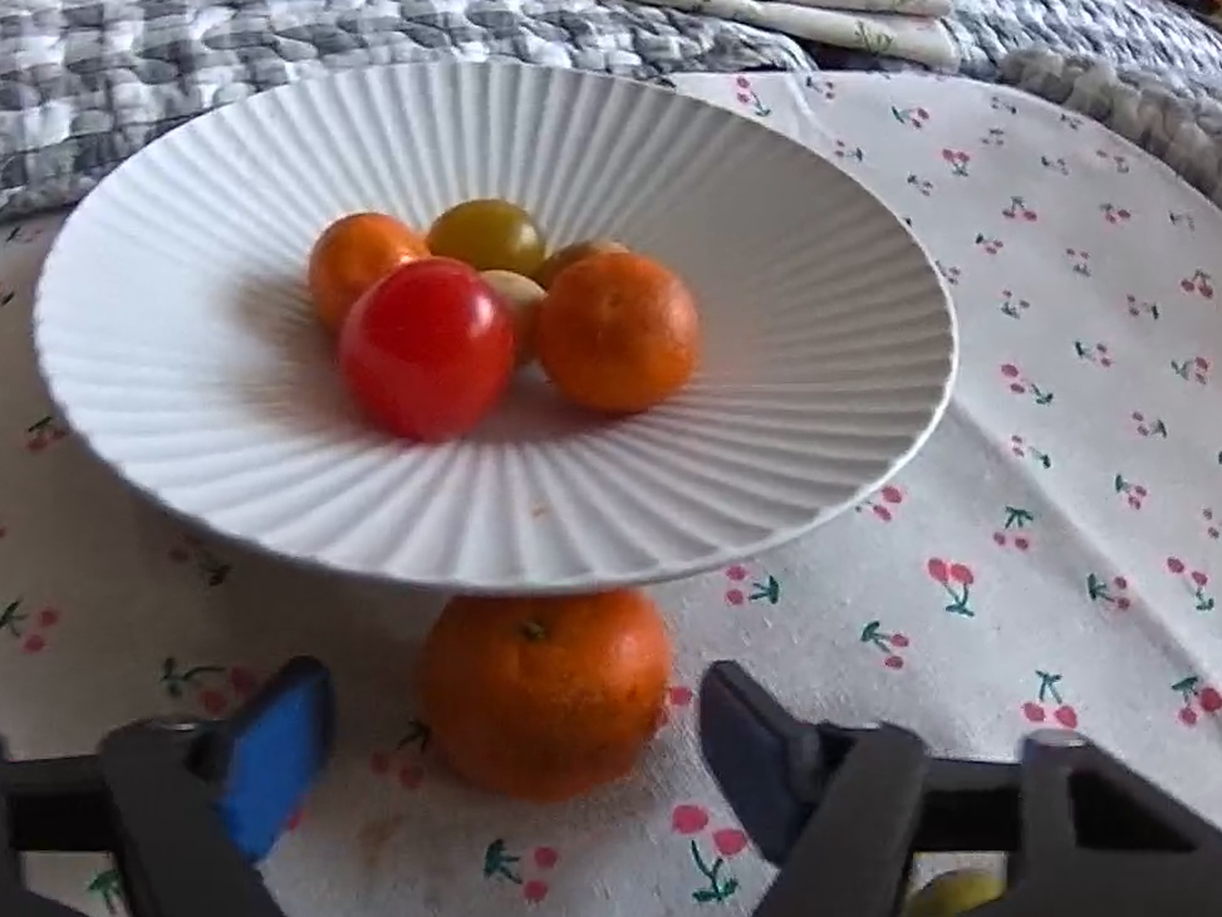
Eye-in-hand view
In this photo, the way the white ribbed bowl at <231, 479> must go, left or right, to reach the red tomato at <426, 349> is right.
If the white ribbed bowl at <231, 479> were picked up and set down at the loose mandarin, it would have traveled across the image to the right.
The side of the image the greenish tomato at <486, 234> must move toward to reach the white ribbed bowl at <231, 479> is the left.
